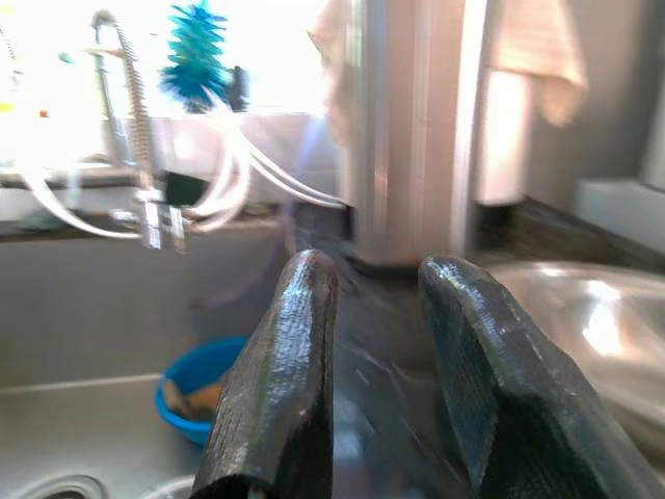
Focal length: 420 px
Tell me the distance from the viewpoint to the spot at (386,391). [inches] 9.1
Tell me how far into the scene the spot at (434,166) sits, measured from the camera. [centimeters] 33.7
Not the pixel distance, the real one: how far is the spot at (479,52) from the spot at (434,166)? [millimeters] 90
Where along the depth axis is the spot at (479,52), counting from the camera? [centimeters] 31.1
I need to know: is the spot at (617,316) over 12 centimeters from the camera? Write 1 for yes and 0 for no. 1
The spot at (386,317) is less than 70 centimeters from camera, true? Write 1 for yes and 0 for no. 1
